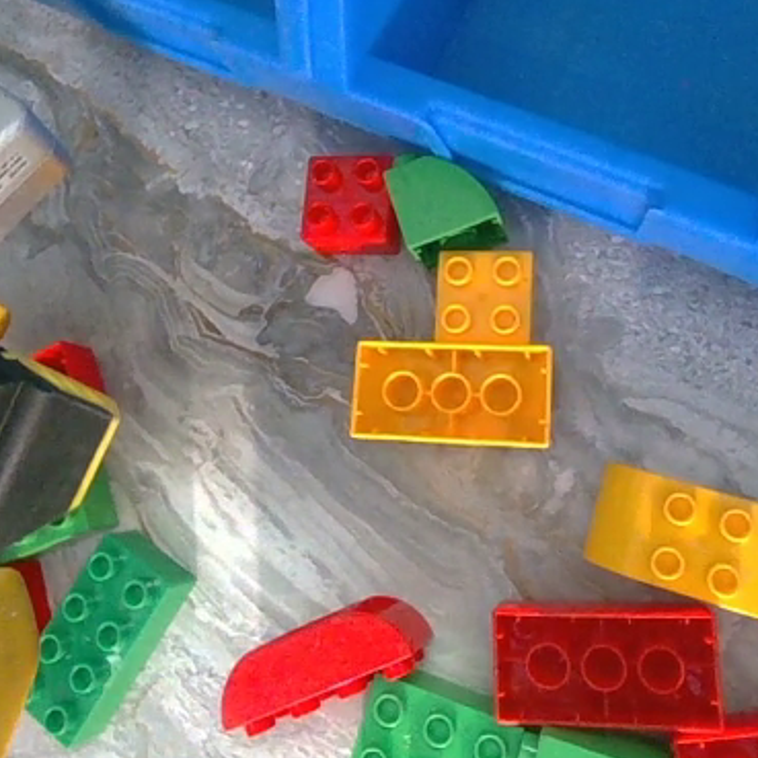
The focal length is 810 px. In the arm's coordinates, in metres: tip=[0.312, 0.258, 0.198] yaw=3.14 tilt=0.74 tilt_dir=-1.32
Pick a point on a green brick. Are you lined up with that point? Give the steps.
Green brick: pixel (120, 607)
Going straight down, the gripper lands at: (547, 550)
Gap right in the image: about -0.142 m
Gap up in the image: about -0.016 m
Image right, in the arm's axes = (cos(yaw), sin(yaw)) = (cos(3.14), sin(3.14)) = (-1.000, 0.002)
Image up, in the arm's axes = (-sin(yaw), cos(yaw)) = (-0.002, -1.000)
Move = gap right * image right + gap up * image up = -0.142 * (-1.000, 0.002) + (-0.016) * (-0.002, -1.000) = (0.142, 0.016) m
New position = tip + move = (0.312, 0.258) + (0.142, 0.016) = (0.454, 0.274) m
Length of the move = sqrt(0.142^2 + 0.016^2) = 0.143 m
Lined up (within 0.02 m)? 0.143 >= 0.02, so no
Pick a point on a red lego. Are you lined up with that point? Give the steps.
Red lego: pixel (325, 658)
Going straight down, the gripper lands at: (547, 550)
Gap right in the image: about -0.065 m
Gap up in the image: about -0.029 m
Image right, in the arm's axes = (cos(yaw), sin(yaw)) = (cos(3.14), sin(3.14)) = (-1.000, 0.002)
Image up, in the arm's axes = (-sin(yaw), cos(yaw)) = (-0.002, -1.000)
Move = gap right * image right + gap up * image up = -0.065 * (-1.000, 0.002) + (-0.029) * (-0.002, -1.000) = (0.065, 0.029) m
New position = tip + move = (0.312, 0.258) + (0.065, 0.029) = (0.377, 0.287) m
Length of the move = sqrt(0.065^2 + 0.029^2) = 0.071 m
Lined up (within 0.02 m)? 0.071 >= 0.02, so no
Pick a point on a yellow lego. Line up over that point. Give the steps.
Yellow lego: pixel (717, 547)
Going straight down, the gripper lands at: (547, 550)
Gap right in the image: about 0.051 m
Gap up in the image: about 0.000 m
Image right, in the arm's axes = (cos(yaw), sin(yaw)) = (cos(3.14), sin(3.14)) = (-1.000, 0.002)
Image up, in the arm's axes = (-sin(yaw), cos(yaw)) = (-0.002, -1.000)
Move = gap right * image right + gap up * image up = 0.051 * (-1.000, 0.002) + 0.000 * (-0.002, -1.000) = (-0.051, 0.000) m
New position = tip + move = (0.312, 0.258) + (-0.051, 0.000) = (0.261, 0.258) m
Length of the move = sqrt((-0.051)^2 + 0.000^2) = 0.051 m
Lined up to begin with (within 0.02 m)? 0.051 >= 0.02, so no
